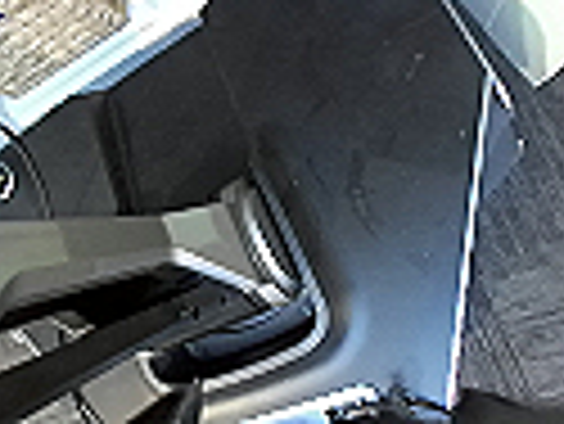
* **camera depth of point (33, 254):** 6.3in
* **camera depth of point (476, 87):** 14.8in
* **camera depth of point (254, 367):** 15.3in
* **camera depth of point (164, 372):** 16.7in
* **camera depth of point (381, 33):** 16.0in
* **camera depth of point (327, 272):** 15.7in
